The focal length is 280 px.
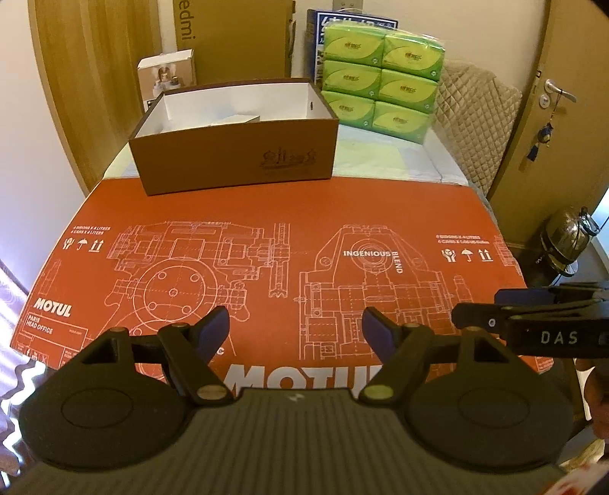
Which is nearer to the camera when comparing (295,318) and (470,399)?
(470,399)

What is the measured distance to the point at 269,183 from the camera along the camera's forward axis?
48.8cm

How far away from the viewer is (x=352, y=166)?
0.530 metres

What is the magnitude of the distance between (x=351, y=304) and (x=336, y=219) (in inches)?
5.84

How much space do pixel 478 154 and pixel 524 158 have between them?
209 mm

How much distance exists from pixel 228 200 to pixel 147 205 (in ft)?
0.482

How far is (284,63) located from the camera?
0.628 m

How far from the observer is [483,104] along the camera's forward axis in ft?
2.369

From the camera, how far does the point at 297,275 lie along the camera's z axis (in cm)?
35.8

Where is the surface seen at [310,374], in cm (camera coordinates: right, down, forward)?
(1.4, 13.7, 27.3)

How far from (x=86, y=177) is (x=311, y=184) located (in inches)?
17.93

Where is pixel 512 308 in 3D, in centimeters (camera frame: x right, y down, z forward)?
(13.4, 4.1, 13.5)

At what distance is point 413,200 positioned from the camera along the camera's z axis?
470 mm

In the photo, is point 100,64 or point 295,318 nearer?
point 295,318

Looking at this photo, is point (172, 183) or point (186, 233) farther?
point (172, 183)

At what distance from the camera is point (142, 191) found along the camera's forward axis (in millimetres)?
471

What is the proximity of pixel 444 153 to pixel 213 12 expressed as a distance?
681 mm

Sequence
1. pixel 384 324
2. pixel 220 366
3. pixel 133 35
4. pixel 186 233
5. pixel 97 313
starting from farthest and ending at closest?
pixel 133 35 > pixel 186 233 > pixel 97 313 > pixel 220 366 > pixel 384 324

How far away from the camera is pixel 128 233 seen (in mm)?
398

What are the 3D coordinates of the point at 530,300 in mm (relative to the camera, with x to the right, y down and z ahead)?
(188, 47, 168)

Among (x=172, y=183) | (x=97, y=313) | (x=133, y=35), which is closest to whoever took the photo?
(x=97, y=313)

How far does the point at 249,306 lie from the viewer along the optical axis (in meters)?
0.325

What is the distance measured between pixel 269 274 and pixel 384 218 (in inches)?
8.09
